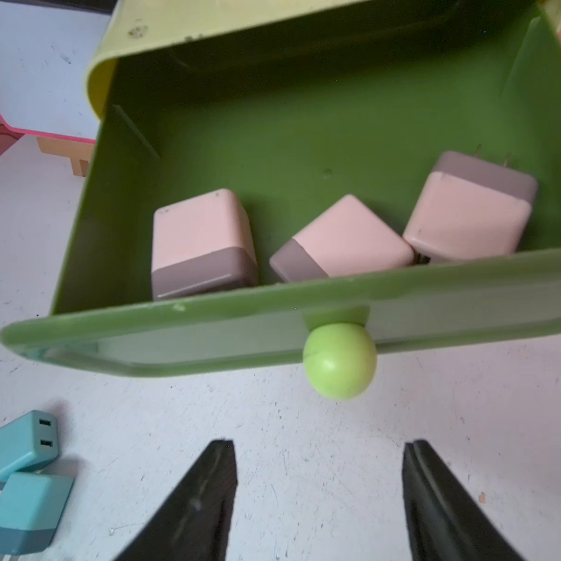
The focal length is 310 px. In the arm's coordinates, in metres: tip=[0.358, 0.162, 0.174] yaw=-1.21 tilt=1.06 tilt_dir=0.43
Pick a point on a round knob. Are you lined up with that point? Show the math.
Round knob: at (340, 360)
Spot straight below the gripper: (353, 487)
Error right in the image ≈ 0.005 m, after correcting for the viewing angle (in raw pixels, the point is left of the landing spot)
Error up in the image ≈ 0.022 m
Image right, in the arm's axes = (cos(yaw), sin(yaw)) = (cos(-1.21), sin(-1.21)) = (0.353, -0.936)
Image up, in the arm's axes = (-sin(yaw), cos(yaw)) = (0.936, 0.353)
Move = error right · image right + error up · image up = 0.005 · (0.353, -0.936) + 0.022 · (0.936, 0.353) = (0.022, 0.003) m
Target = tip + move = (0.358, 0.162) + (0.022, 0.003) = (0.380, 0.165) m
Length of the move = √(0.022² + 0.003²) = 0.022 m
Lined up (within 0.02 m)? 0.022 ≥ 0.02, so no
